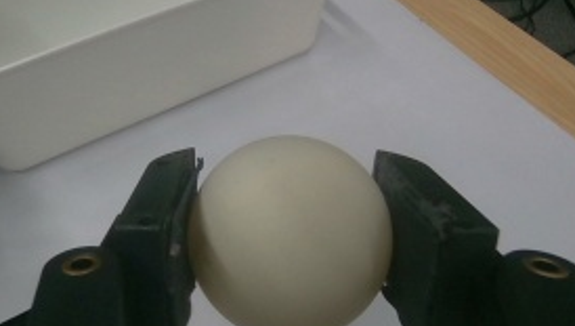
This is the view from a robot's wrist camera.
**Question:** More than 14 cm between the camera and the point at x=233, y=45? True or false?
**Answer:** True.

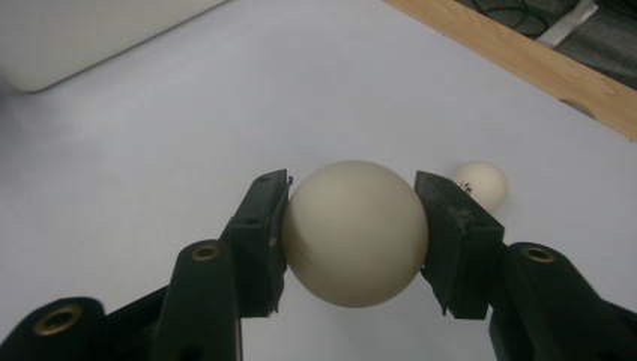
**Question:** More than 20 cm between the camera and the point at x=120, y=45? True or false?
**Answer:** True.

